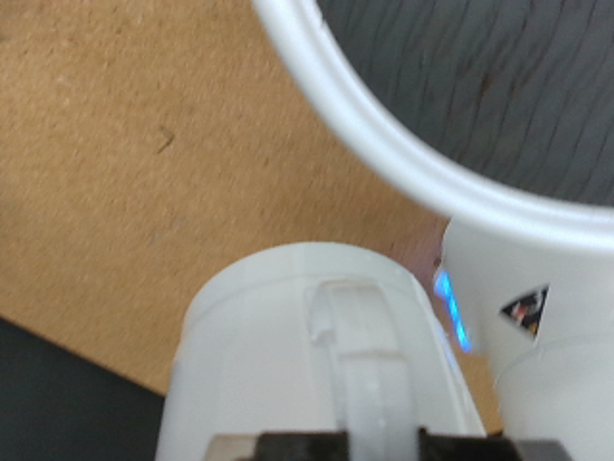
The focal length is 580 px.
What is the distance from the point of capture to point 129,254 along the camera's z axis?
52.2 centimetres

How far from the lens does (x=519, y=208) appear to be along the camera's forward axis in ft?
0.72

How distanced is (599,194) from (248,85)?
0.25 meters

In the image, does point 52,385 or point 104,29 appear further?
point 52,385

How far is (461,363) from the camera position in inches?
24.83

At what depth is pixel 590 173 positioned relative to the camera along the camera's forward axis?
0.713 feet

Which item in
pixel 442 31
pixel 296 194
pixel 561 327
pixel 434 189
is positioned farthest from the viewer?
pixel 296 194

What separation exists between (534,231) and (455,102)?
0.06 meters

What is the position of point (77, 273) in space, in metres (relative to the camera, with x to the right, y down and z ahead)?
(-0.220, 0.041, 0.542)

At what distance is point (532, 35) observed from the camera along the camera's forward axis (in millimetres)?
184

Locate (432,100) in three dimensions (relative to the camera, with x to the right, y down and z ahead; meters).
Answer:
(0.039, -0.044, 0.200)

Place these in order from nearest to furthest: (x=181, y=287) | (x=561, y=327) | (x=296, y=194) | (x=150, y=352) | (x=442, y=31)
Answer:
(x=442, y=31) → (x=561, y=327) → (x=296, y=194) → (x=181, y=287) → (x=150, y=352)

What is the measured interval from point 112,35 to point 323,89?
244 mm

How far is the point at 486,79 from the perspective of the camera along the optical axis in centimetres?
19.4

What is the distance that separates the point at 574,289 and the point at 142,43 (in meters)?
0.32

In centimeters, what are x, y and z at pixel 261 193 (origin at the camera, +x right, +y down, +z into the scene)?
(-4.4, -2.9, 46.6)

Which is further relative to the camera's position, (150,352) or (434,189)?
(150,352)

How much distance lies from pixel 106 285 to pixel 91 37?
0.831 ft

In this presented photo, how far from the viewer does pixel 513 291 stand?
405 mm

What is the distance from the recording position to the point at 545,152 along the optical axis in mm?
212

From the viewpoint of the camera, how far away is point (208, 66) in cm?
38.9

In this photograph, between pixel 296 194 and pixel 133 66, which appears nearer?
pixel 133 66

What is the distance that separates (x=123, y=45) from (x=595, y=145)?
0.966 feet
